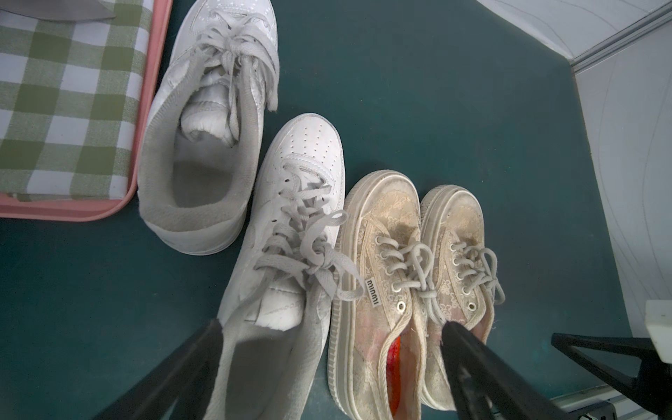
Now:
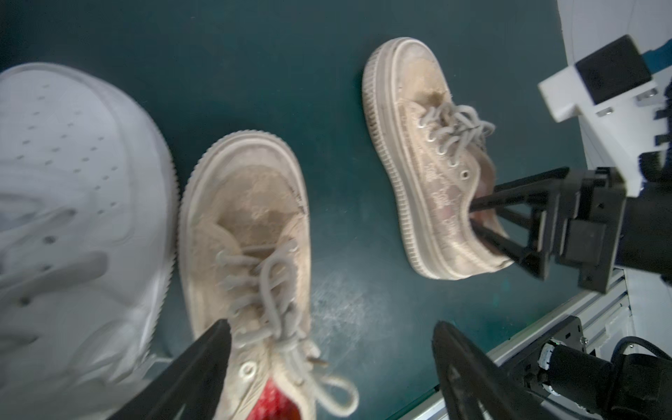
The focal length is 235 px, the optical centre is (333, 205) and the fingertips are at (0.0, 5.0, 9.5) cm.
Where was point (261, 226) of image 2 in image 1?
[391, 230]
